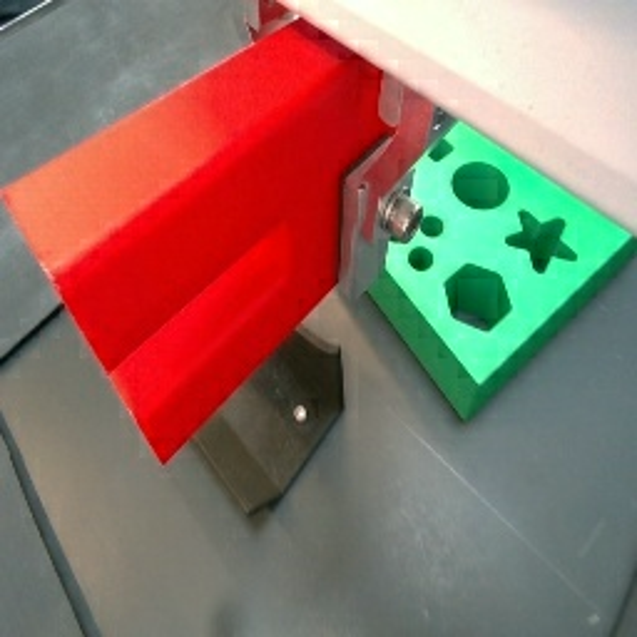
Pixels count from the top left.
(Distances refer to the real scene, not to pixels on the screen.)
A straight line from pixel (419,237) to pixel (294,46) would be 0.261m long.
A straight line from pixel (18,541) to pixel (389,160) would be 0.347m long.
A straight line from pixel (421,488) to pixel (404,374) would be 0.076m long.
